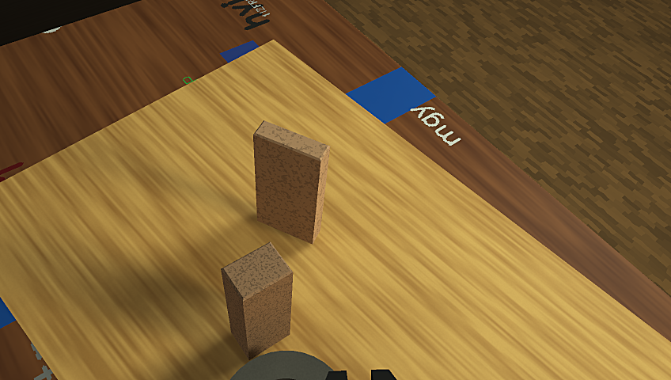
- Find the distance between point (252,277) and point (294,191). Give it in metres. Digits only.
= 0.07
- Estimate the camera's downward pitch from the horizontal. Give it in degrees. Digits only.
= 53
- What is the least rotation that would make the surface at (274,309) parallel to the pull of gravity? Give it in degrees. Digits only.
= 0
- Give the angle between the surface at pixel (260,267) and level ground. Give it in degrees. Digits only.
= 0
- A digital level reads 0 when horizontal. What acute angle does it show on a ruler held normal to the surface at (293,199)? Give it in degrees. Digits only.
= 0
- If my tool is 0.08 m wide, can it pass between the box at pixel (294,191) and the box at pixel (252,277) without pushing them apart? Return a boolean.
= false
